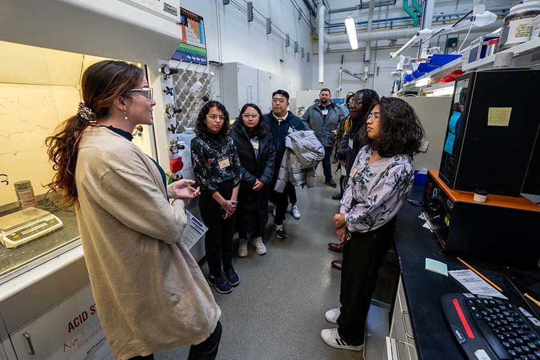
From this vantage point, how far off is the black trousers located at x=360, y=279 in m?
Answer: 1.65 m
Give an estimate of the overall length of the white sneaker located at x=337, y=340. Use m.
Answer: 0.28 m
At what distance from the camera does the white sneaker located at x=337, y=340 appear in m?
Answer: 1.92 m
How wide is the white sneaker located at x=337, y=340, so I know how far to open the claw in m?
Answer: 0.09 m
